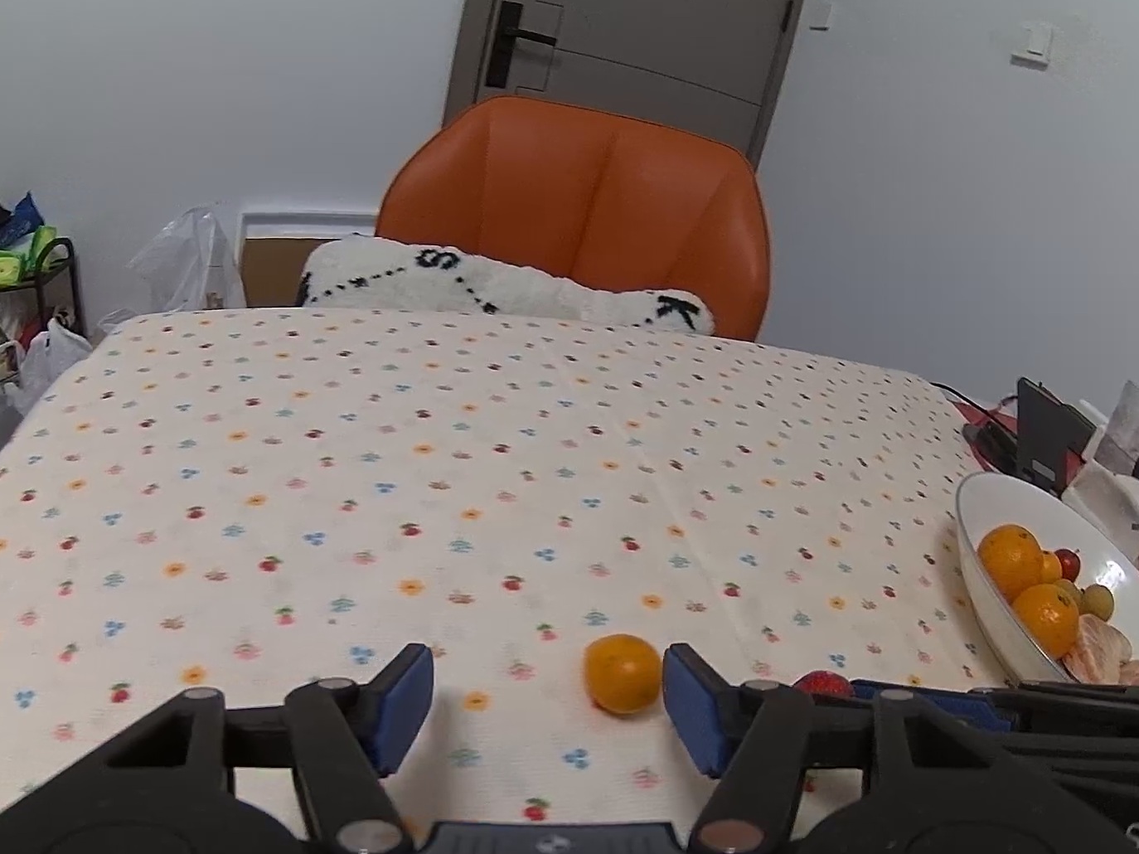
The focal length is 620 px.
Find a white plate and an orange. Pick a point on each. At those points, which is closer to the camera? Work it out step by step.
White plate: pixel (992, 500), depth ≈ 29.5 cm
Orange: pixel (623, 668), depth ≈ 17.8 cm
Comparison: 17.8 < 29.5
Closer to the camera: orange
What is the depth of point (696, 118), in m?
1.392
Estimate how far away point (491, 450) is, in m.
0.285
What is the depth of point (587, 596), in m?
0.224
